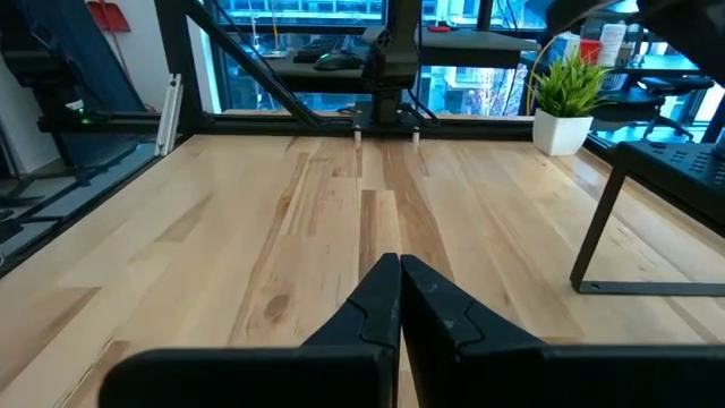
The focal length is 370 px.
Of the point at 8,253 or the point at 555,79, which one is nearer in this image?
the point at 8,253

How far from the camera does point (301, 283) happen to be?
323 millimetres

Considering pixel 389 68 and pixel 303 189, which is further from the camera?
pixel 389 68

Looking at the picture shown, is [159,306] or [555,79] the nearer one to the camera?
[159,306]

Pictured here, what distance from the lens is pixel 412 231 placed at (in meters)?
0.403

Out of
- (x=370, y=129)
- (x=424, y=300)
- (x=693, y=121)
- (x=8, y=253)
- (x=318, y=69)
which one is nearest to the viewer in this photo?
(x=424, y=300)

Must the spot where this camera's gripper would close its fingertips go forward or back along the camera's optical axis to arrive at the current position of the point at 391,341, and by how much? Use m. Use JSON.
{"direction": "back", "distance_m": 0.050}

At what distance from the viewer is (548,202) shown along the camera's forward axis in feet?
1.549

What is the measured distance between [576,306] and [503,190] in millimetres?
220

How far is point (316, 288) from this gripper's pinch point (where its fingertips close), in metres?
0.224

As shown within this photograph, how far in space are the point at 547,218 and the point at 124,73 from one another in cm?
348.0

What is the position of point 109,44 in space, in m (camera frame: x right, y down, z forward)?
(-1.983, -1.225, 2.766)

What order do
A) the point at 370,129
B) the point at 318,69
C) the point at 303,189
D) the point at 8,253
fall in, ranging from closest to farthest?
the point at 8,253, the point at 303,189, the point at 370,129, the point at 318,69

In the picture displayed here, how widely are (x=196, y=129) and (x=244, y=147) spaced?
4.96 inches

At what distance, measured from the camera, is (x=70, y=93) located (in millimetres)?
673

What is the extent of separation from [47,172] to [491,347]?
3.272 meters

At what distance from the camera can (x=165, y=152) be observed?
23.36 inches

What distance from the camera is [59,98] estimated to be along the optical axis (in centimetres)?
67.5

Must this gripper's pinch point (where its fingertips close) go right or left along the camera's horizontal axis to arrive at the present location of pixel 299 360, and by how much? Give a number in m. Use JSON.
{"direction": "left", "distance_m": 0.017}

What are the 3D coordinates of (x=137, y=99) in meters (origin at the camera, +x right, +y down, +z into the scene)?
(-1.955, -0.897, 3.068)

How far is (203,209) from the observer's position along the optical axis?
0.437 meters

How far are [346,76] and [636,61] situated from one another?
2283 millimetres

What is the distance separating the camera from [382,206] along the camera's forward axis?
0.451 metres

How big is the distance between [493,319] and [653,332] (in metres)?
0.302

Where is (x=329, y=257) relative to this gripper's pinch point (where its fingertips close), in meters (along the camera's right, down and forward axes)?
(-0.050, 0.033, 0.251)

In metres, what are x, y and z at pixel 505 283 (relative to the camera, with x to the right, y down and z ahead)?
(0.123, 0.071, 0.330)

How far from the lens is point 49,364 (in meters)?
0.245
